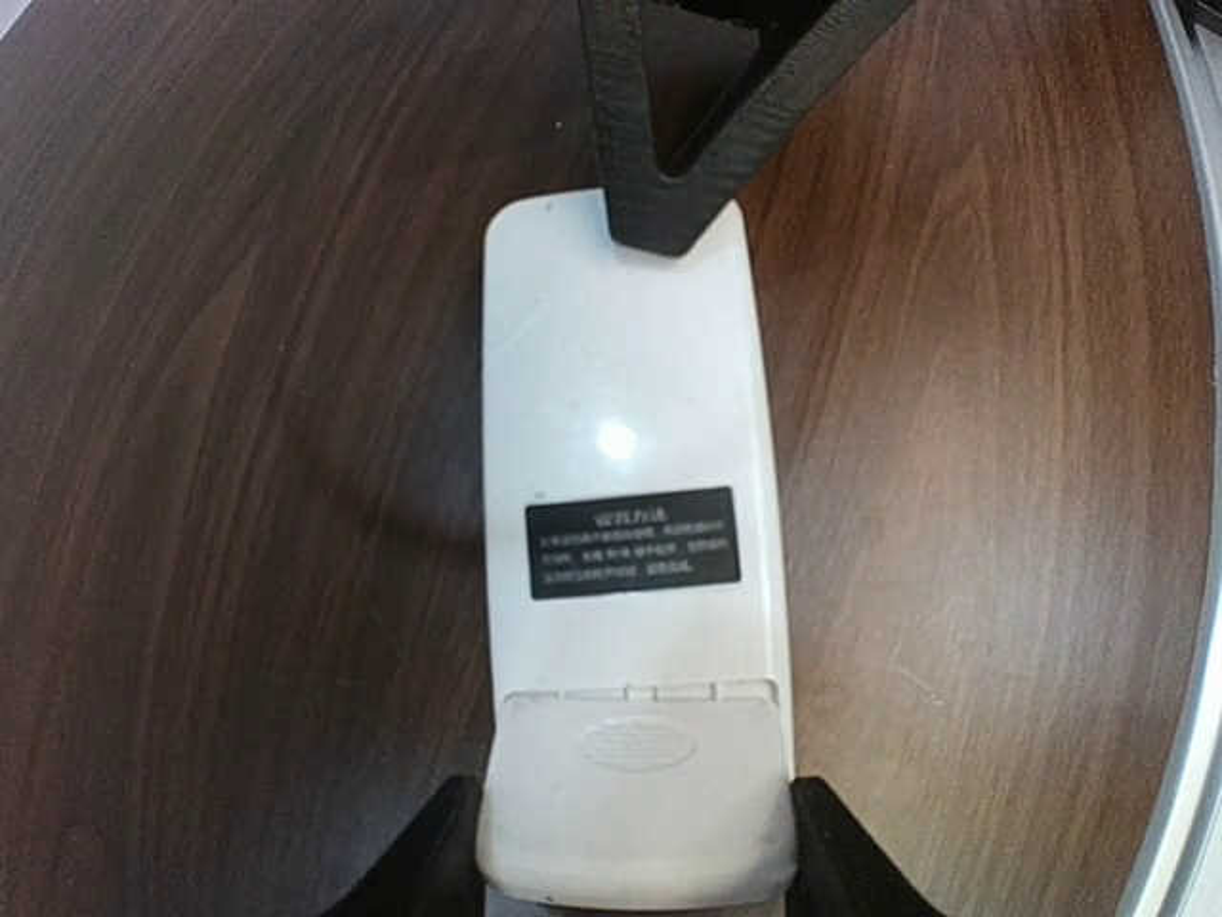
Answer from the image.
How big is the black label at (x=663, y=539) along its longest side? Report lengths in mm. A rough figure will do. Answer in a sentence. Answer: That's around 36 mm.
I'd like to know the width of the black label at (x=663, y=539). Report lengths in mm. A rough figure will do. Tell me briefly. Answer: Maybe 16 mm.
